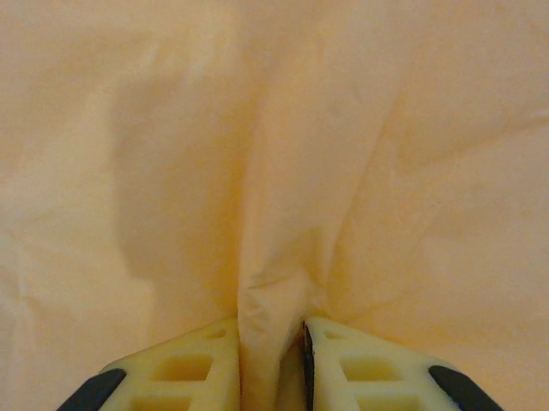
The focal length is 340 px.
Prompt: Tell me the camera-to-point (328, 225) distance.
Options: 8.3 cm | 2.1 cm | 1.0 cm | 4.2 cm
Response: 8.3 cm

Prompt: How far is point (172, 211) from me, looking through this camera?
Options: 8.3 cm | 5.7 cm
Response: 8.3 cm

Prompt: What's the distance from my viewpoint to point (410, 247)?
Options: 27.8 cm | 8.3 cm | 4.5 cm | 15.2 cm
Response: 8.3 cm

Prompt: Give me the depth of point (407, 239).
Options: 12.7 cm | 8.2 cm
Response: 8.2 cm

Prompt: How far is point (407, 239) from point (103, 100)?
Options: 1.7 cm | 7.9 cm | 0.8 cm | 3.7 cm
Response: 7.9 cm

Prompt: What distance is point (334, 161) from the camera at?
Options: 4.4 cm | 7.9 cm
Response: 7.9 cm

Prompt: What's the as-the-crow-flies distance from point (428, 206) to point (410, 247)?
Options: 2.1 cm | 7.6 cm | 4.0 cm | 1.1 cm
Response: 1.1 cm

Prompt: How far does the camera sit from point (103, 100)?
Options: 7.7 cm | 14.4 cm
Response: 7.7 cm

